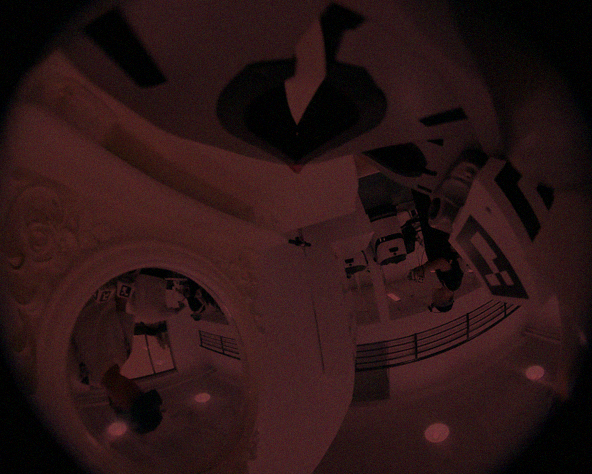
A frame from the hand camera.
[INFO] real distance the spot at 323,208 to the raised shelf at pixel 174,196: 46.4 centimetres
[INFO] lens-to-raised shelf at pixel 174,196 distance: 19.0 centimetres
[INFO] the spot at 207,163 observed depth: 24.4 centimetres
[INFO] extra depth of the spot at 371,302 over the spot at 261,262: 267.3 centimetres
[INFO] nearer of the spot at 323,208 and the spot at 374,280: The spot at 323,208
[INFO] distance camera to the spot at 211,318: 33.0 centimetres
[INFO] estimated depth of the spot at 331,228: 118.5 centimetres
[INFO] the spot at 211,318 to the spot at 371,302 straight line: 405.5 centimetres
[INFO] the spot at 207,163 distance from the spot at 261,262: 44.7 centimetres
